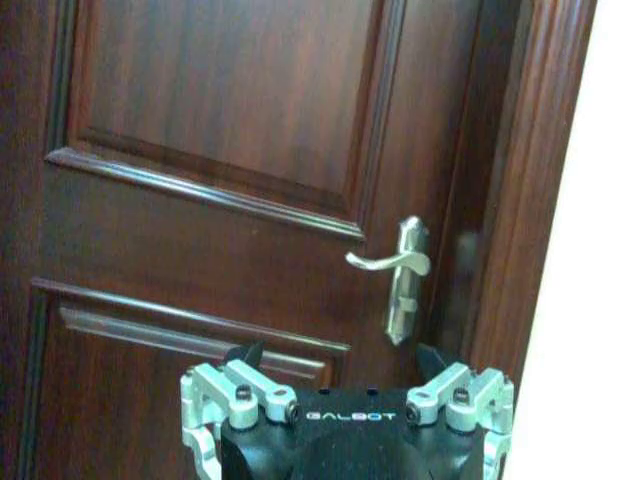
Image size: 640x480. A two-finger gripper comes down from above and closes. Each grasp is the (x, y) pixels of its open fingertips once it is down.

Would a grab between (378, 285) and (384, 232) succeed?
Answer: Yes

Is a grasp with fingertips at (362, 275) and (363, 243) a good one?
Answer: Yes

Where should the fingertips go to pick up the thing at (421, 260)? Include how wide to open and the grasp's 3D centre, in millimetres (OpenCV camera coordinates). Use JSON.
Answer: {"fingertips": [[382, 273], [384, 243]], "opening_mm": 33, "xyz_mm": [83, 16, 478]}

